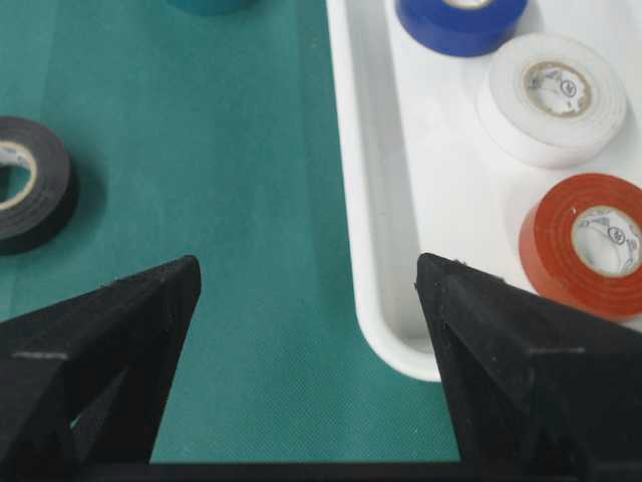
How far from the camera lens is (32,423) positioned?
82mm

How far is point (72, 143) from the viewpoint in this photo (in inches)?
12.90

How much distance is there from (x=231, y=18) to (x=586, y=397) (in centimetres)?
33.5

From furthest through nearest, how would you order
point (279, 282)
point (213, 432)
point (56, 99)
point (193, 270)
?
point (56, 99) → point (279, 282) → point (213, 432) → point (193, 270)

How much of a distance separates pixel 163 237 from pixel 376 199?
0.345 ft

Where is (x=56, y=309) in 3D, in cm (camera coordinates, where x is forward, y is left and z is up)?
(11.2, 4.5, -1.0)

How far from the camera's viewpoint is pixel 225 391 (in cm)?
28.4

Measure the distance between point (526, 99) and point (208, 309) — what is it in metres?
0.193

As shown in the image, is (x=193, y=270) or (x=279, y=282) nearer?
(x=193, y=270)

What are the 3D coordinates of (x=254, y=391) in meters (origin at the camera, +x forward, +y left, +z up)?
(0.285, 0.027, -0.061)

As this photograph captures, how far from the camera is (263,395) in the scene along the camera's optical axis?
285 millimetres

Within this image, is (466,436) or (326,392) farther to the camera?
(326,392)

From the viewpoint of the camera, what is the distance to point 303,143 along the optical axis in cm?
33.9

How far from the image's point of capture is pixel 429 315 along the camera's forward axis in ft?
0.467

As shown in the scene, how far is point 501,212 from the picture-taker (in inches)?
13.01

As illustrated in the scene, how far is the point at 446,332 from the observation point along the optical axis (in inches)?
5.19

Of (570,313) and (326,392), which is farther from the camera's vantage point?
(326,392)

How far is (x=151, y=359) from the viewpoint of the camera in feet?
0.429

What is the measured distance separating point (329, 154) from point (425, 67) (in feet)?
0.261

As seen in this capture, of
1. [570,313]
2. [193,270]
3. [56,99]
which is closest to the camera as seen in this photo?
[570,313]

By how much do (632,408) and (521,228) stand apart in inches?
10.08

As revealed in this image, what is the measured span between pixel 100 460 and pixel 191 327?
18.1cm

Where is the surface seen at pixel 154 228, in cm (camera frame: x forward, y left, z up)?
(31.3, 7.7, 1.1)
